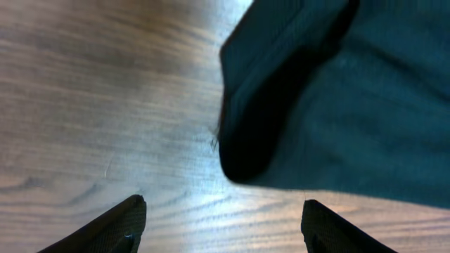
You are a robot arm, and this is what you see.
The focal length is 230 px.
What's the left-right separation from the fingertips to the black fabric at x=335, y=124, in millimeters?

77 to the right

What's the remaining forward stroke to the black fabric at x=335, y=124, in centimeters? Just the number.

7.2

